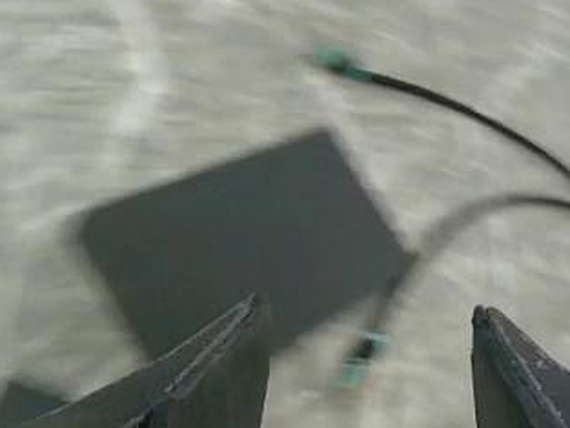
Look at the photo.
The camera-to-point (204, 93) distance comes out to 424 mm.
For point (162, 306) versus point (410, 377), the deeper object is point (410, 377).
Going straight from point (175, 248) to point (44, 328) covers 65 mm.
